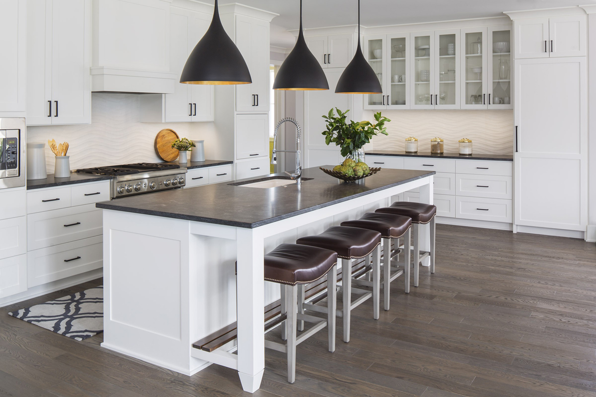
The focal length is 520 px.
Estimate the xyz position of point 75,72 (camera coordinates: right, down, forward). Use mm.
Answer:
(-1913, -1087, 4449)

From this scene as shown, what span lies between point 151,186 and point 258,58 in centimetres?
221

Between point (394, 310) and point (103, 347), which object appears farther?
point (394, 310)

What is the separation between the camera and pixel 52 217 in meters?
4.10

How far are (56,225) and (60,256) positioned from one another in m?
0.26

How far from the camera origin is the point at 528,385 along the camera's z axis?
106 inches

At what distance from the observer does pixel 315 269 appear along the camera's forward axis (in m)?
2.79

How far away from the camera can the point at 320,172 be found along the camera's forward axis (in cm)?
487

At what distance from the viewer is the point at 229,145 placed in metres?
6.02

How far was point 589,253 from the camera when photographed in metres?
5.38

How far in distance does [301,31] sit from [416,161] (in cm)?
342

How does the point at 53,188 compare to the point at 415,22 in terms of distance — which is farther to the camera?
the point at 415,22

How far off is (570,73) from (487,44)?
3.61 ft

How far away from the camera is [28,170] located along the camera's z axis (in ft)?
14.0

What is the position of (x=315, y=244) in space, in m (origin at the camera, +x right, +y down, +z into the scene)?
(0.11, 0.29, 3.31)

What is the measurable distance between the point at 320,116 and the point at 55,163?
12.9 feet

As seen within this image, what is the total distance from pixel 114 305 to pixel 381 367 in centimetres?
161

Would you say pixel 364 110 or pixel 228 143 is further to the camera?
pixel 364 110

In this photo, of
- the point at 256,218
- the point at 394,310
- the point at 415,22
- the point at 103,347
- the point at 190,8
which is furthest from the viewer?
the point at 415,22

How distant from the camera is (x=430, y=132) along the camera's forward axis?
743cm

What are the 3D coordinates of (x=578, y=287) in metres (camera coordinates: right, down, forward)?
(2.32, 0.74, 4.29)

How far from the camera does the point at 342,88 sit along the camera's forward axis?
4504 mm

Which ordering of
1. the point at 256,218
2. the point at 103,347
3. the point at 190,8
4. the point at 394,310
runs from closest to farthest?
the point at 256,218 → the point at 103,347 → the point at 394,310 → the point at 190,8
